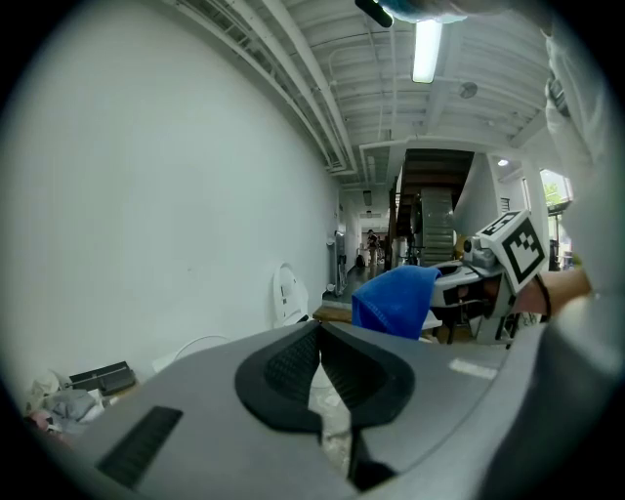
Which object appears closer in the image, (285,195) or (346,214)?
(285,195)

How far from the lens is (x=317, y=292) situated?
215.2cm

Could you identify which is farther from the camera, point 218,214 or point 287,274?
point 287,274

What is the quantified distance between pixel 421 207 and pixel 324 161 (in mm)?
1764

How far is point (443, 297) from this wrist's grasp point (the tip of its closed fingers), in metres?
0.14

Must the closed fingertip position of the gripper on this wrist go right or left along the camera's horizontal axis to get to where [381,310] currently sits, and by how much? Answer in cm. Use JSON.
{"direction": "right", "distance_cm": 6.4}

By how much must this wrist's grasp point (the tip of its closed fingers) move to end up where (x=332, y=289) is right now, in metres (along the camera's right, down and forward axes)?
(0.302, 0.653, 2.365)

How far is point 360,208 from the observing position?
12.804ft

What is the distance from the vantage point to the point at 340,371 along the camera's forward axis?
0.243 feet

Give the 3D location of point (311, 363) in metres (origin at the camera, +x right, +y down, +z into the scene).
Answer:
(-0.002, 0.079, 0.086)

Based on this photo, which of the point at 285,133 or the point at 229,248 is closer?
the point at 229,248

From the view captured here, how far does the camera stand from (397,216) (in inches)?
126.54

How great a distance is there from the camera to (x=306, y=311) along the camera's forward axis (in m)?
1.40

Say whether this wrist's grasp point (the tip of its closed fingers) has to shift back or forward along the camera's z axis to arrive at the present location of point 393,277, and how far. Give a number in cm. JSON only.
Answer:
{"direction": "forward", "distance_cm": 5.3}

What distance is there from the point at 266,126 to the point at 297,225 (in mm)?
1013

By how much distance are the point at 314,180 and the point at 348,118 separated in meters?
1.01

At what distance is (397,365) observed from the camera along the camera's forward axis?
0.05 metres

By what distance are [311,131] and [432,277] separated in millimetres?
2010

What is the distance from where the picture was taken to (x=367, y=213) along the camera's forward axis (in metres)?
3.85

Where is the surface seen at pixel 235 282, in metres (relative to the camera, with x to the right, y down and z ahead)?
(-0.504, 0.219, 0.868)

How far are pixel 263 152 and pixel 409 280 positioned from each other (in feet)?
4.37

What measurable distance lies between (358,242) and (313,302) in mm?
2440

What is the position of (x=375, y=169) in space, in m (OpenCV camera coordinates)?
(1.273, -1.660, 2.738)

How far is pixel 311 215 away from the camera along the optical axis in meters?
1.92

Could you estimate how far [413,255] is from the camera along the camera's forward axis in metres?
2.19

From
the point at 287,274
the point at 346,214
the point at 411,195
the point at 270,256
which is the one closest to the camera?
the point at 270,256

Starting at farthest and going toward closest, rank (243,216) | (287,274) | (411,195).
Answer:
(411,195) → (287,274) → (243,216)
